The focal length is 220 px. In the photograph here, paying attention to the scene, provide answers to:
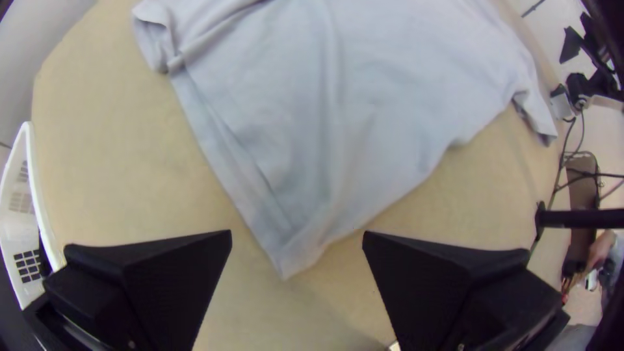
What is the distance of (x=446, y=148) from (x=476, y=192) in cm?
6.4

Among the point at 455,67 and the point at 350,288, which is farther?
the point at 455,67

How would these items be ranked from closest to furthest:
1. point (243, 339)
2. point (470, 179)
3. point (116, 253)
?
point (116, 253), point (243, 339), point (470, 179)

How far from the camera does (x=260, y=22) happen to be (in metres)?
0.184

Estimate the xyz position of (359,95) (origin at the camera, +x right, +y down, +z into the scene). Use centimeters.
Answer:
(5.5, -7.4, 18.2)

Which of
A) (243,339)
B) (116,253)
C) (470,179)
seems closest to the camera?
(116,253)

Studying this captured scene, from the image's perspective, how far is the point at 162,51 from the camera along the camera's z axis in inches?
6.89

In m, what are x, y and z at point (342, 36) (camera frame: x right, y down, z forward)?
(0.047, -0.144, 0.188)

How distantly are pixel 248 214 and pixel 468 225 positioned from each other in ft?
0.711

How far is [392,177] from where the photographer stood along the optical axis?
0.583ft

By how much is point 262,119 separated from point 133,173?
127 mm

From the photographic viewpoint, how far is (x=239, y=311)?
0.523ft

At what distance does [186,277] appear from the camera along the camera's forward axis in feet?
0.216

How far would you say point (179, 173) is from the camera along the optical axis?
16.6 centimetres

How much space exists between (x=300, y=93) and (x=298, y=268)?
5.57 inches

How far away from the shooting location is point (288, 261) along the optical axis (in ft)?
0.545

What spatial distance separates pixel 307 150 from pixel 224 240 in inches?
3.93

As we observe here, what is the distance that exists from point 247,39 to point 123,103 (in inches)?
5.52

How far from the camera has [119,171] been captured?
0.162m

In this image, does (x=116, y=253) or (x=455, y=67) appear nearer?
(x=116, y=253)

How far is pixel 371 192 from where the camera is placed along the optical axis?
0.575ft

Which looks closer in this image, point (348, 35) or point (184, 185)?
point (184, 185)

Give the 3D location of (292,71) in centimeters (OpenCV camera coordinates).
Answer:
(-0.4, -9.5, 18.0)
